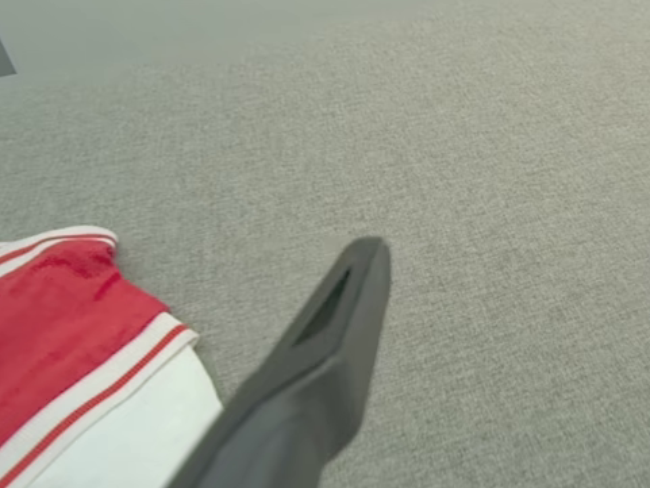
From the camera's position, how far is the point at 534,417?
201mm

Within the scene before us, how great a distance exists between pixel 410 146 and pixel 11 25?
59.6cm

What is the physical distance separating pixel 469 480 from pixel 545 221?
0.115 m

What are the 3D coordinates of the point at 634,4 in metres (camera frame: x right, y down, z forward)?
(0.221, -0.174, 0.441)

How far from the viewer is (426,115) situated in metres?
0.340

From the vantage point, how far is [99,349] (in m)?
0.244

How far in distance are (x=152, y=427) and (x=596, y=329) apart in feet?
0.474

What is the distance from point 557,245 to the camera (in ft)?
0.822

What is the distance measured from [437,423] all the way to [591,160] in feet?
0.496

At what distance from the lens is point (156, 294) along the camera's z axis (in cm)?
27.0

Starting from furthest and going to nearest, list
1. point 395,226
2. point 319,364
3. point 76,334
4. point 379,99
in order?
1. point 379,99
2. point 395,226
3. point 76,334
4. point 319,364

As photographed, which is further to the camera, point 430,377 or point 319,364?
point 430,377

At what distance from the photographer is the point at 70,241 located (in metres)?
0.275

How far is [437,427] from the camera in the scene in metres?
0.206

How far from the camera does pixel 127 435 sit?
22.2 cm

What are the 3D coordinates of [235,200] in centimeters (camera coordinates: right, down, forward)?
(-3.7, -1.9, 30.7)

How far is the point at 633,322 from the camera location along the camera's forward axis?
0.714 feet

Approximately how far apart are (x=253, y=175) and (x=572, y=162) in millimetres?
146

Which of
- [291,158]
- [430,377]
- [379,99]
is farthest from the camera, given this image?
[379,99]

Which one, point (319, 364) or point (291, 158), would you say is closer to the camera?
point (319, 364)

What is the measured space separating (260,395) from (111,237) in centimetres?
22.0

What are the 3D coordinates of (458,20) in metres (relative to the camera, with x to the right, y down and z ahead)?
(0.090, -0.153, 0.446)
